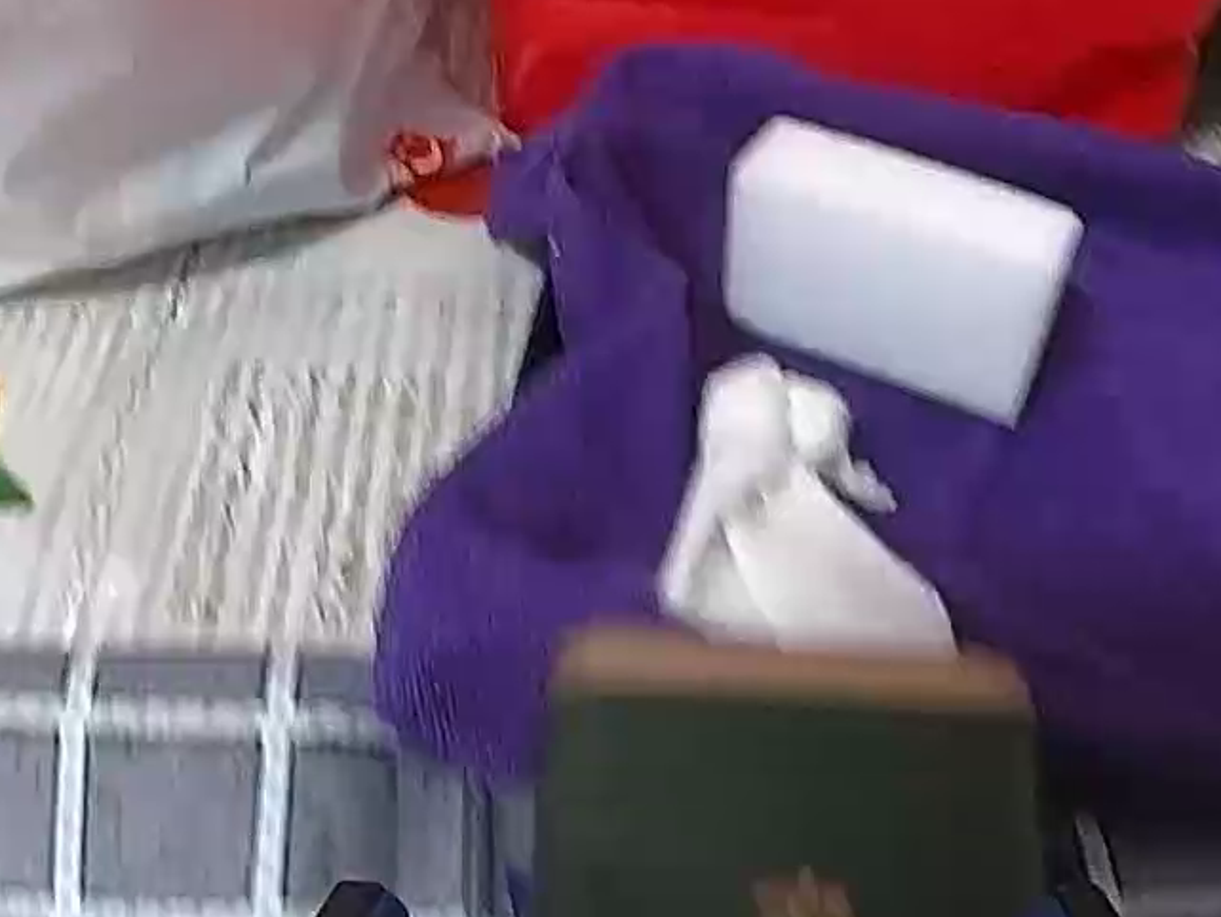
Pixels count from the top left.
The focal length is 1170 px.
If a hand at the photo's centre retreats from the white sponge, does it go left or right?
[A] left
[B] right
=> A
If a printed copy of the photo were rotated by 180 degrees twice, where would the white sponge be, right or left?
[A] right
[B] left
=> A
